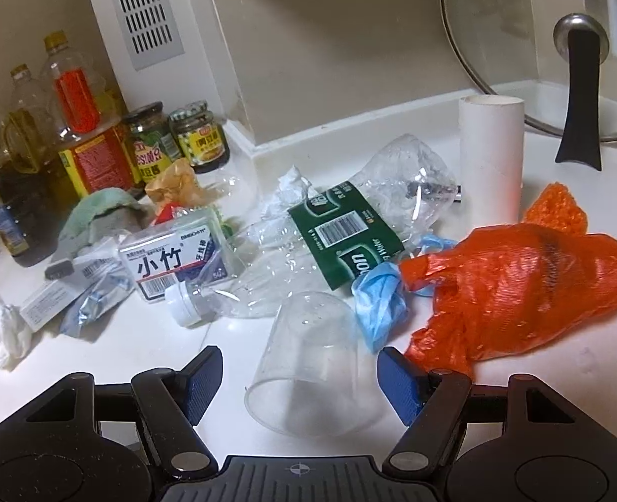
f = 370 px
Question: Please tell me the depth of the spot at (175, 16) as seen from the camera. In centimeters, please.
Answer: 46.6 cm

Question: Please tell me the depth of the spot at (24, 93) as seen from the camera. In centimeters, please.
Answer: 43.4 cm

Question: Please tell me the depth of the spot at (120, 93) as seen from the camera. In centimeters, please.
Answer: 50.7 cm

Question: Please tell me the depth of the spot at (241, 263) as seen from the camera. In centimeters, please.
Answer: 29.9 cm

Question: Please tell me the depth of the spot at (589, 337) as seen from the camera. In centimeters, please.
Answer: 17.7 cm

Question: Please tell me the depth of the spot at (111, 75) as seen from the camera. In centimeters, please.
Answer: 49.1 cm

